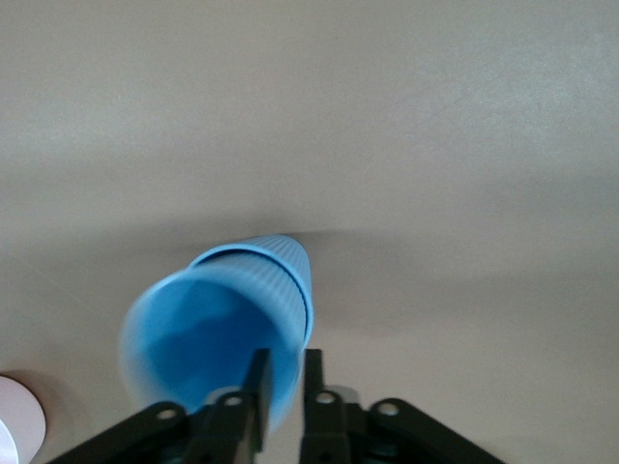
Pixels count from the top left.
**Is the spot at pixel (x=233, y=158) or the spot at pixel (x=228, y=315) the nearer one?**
spot at pixel (x=228, y=315)

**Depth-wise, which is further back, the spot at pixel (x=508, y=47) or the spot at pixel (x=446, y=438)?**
spot at pixel (x=508, y=47)

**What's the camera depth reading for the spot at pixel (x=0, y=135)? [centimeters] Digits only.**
33

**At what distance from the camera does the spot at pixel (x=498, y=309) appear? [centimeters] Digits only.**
31

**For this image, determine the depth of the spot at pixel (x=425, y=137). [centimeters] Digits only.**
29

